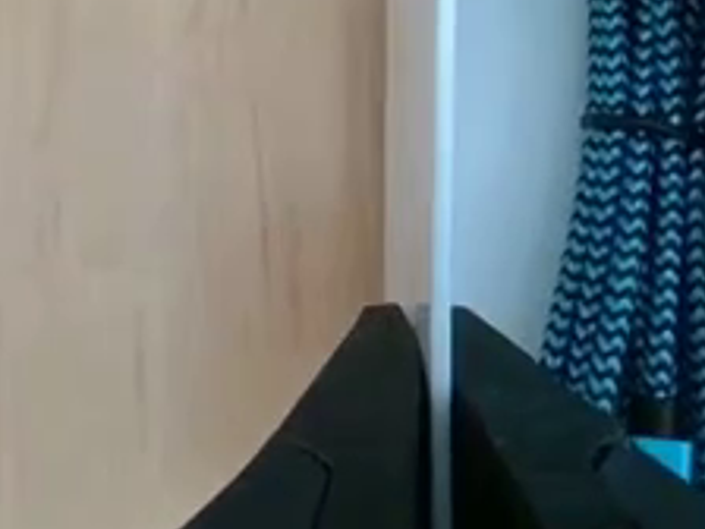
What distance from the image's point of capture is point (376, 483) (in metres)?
0.069

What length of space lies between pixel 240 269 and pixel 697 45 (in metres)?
0.074

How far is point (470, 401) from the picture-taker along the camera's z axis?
83 mm

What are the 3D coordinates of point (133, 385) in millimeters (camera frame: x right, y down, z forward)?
(-34, 18, 157)

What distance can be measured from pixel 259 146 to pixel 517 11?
0.045m

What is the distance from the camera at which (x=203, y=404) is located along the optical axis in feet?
0.518

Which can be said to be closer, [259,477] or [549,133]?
[259,477]

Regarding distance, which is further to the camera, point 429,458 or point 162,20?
point 162,20

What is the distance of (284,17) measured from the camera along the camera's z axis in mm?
158

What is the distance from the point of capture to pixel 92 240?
15.7cm

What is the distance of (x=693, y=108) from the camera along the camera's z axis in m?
0.136

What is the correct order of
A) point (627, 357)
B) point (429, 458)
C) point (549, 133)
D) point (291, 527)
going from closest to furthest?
point (291, 527) → point (429, 458) → point (627, 357) → point (549, 133)

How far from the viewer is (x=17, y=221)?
0.157 meters

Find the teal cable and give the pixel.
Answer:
(624, 70)

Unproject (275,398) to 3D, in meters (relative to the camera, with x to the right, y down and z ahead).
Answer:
(-0.012, 0.020, 0.158)

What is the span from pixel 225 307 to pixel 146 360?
0.048ft

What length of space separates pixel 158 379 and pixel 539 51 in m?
0.077

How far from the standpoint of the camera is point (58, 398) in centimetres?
15.7
